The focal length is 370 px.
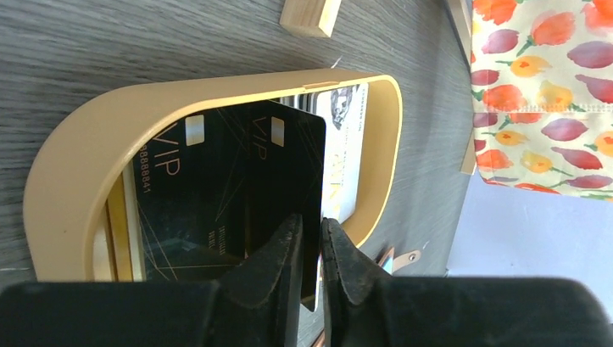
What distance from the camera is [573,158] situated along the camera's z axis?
12.25 inches

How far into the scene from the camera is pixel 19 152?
104mm

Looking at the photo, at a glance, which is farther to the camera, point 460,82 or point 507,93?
point 460,82

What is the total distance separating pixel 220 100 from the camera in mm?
107

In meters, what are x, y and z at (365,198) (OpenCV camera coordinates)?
(0.039, 0.016, 0.241)

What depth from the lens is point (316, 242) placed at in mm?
139

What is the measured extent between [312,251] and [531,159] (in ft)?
0.941

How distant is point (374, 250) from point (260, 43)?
0.890 feet

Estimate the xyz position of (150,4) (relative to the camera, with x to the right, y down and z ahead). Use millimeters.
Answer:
(-52, -57, 124)

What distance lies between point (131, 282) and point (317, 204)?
108 mm

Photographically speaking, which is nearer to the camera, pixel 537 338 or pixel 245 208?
pixel 537 338

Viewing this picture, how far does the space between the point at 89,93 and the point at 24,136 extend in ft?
0.071

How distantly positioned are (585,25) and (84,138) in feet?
1.057

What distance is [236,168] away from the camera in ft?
0.530

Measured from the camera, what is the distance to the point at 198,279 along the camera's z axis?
0.157m

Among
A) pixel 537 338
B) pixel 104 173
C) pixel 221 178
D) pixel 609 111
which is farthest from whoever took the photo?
pixel 609 111

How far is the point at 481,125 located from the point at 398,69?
3.93 inches

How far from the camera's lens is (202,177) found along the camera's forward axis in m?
0.149

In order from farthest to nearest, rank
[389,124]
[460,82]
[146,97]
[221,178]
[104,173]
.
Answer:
[460,82] → [389,124] → [221,178] → [146,97] → [104,173]

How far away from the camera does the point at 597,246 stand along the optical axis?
71.4 centimetres

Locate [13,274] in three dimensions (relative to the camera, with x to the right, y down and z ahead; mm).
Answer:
(-88, 30, 111)

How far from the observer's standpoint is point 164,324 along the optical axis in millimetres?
32

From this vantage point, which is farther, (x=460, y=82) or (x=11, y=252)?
(x=460, y=82)
